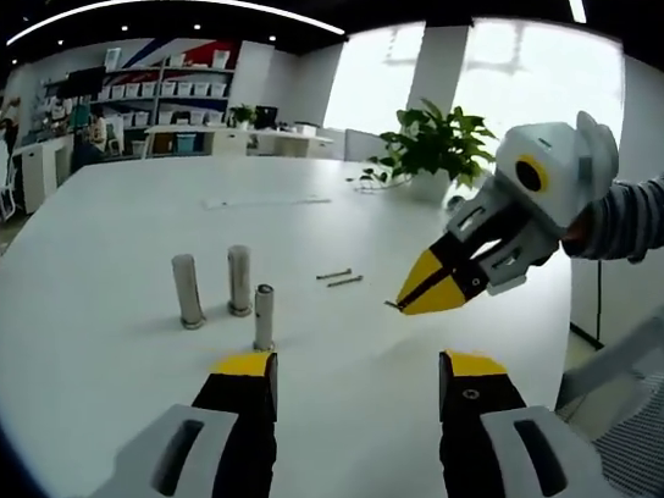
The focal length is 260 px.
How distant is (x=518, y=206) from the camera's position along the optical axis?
160mm

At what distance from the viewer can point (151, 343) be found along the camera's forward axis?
170mm

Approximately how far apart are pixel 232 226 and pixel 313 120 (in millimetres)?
4926

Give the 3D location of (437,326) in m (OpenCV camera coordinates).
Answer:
(0.118, 0.089, 0.266)

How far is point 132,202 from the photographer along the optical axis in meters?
0.406

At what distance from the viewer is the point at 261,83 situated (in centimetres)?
454.8

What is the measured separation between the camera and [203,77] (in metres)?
3.759

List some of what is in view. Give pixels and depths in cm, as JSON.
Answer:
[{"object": "metal pins", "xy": [241, 281], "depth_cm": 21.8}, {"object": "plant", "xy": [433, 144], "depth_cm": 74.2}]

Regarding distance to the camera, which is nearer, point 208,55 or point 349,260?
point 349,260

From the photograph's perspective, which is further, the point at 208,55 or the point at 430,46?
the point at 208,55

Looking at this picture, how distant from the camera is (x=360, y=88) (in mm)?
3557

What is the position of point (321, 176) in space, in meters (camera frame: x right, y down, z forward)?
(-0.038, -0.252, 0.875)

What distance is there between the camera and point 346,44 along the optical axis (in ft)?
12.054

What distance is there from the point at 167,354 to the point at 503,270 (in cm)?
26.6

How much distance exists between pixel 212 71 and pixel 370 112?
324.7cm

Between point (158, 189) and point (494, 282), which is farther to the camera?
point (158, 189)

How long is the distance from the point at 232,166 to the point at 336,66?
444.0 cm

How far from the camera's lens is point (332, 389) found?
0.587 ft
